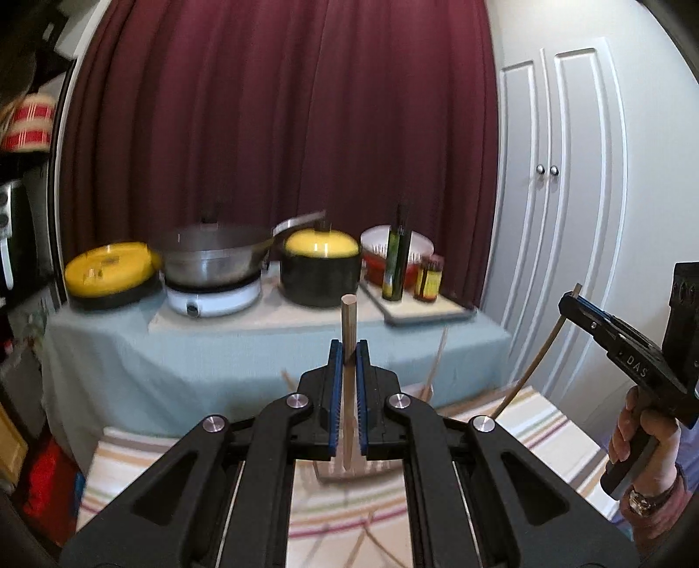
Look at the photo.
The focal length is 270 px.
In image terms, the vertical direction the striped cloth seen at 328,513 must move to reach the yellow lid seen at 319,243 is up.
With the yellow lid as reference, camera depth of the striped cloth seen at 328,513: closer.
